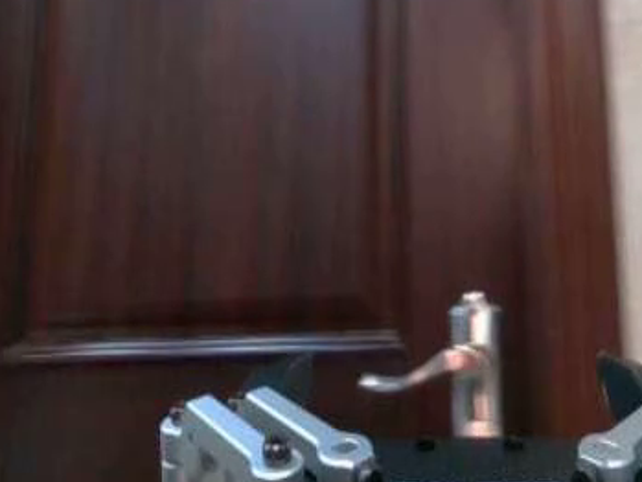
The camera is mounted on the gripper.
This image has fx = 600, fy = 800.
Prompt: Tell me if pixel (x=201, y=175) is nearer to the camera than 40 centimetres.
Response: no

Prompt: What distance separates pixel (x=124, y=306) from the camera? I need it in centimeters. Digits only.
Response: 68.9

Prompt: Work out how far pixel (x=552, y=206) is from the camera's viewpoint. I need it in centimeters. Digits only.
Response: 45.8

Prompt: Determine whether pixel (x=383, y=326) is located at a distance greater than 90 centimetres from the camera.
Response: no

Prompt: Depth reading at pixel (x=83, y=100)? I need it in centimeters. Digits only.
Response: 72.0

